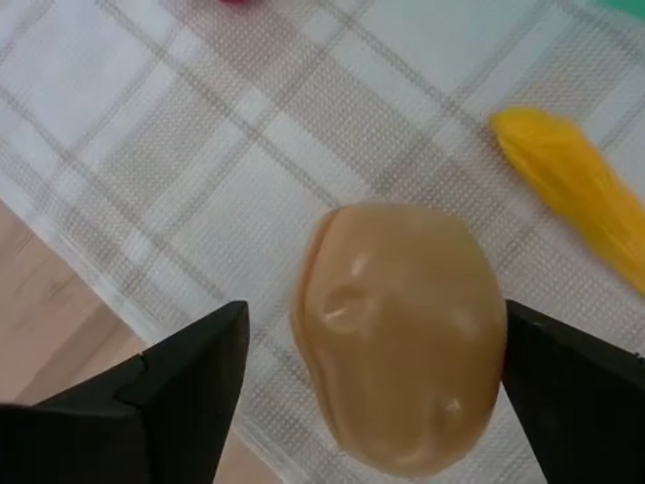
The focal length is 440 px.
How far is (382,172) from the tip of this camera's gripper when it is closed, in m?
0.04

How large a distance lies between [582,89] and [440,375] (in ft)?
0.27

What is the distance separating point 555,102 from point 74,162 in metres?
0.13

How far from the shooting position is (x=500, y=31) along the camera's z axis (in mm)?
113

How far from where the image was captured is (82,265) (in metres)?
0.12

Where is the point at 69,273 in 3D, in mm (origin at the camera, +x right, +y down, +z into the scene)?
(-69, 9, 117)

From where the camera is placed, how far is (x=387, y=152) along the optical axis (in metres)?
0.11

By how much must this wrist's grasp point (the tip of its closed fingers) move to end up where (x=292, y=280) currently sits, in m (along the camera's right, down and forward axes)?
(-0.017, -0.010, 0.002)

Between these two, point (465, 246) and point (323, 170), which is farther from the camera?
point (323, 170)

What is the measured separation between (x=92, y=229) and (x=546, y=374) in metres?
0.11

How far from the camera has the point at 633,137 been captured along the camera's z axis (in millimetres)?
109

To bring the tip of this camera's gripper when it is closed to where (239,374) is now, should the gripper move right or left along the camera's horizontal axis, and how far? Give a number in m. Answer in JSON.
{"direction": "left", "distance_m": 0.029}

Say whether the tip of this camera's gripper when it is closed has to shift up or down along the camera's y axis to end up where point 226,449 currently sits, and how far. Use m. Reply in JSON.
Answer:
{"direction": "down", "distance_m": 0.034}

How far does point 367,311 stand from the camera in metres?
0.09

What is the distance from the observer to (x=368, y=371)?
85mm

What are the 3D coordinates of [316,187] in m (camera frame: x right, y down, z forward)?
(-0.002, -0.014, 0.113)

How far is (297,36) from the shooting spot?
0.380ft

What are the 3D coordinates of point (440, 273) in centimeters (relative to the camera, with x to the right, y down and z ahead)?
(2.3, 0.6, 8.7)

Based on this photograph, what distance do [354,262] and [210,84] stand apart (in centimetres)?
6.6

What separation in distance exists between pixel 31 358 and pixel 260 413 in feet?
0.21

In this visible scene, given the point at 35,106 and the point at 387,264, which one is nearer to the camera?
the point at 387,264

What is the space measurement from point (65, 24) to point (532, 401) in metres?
0.15

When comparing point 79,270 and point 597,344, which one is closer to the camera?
point 597,344

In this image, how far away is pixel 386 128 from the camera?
0.11 m

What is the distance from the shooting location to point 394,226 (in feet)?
0.30
